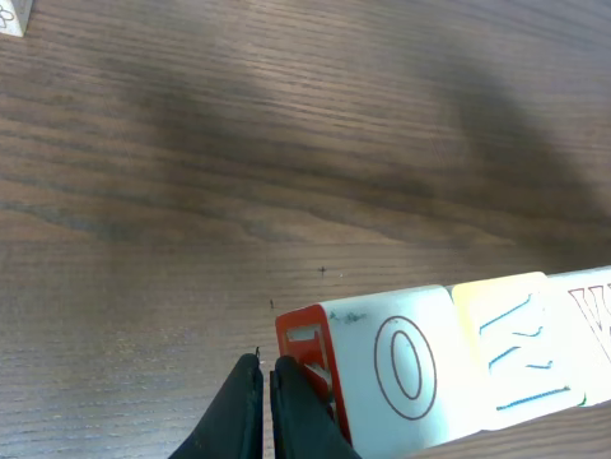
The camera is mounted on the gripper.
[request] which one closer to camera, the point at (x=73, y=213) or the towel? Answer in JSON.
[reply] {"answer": null}
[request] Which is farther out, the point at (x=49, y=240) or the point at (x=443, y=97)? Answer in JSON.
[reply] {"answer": "point at (x=443, y=97)"}
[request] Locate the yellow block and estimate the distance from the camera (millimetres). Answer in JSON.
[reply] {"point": [514, 344], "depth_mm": 93}
